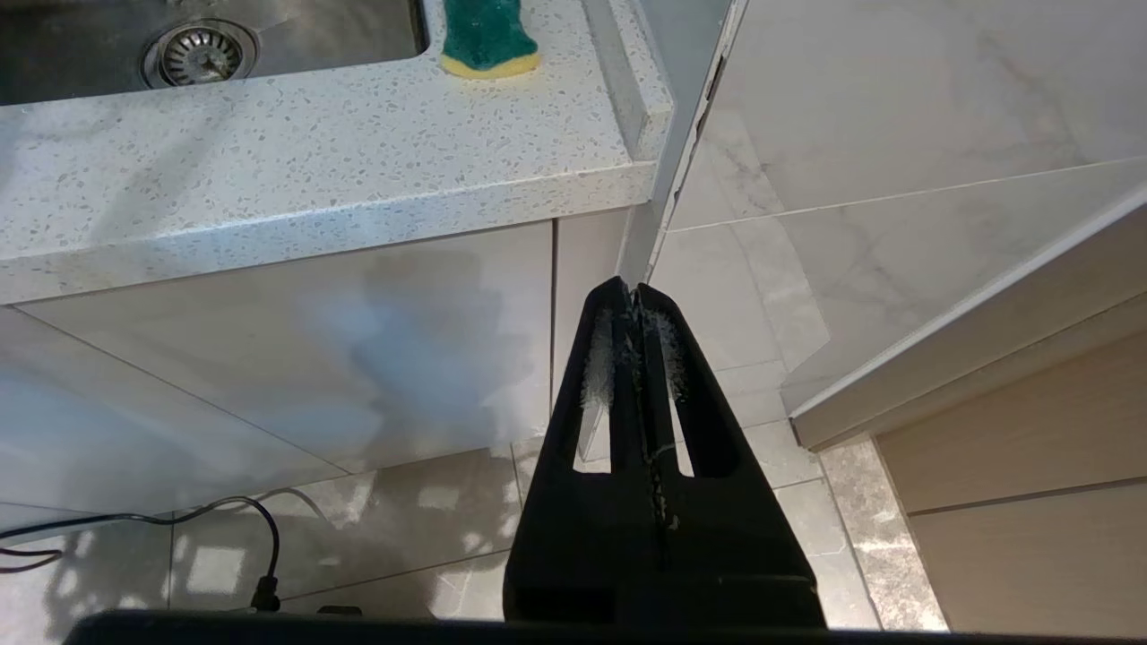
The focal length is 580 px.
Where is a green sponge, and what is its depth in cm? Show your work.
Location: (487, 50)
Endpoints: (445, 39), (532, 39)
Apparent span = 532 - 445 = 87 px
Actual span ~ 4.7 cm
Distance = focal length * actual span / apparent span = 580 * 4.7 / 87 = 31.3 cm
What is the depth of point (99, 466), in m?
0.643
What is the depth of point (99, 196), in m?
0.288
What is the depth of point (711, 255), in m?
0.381
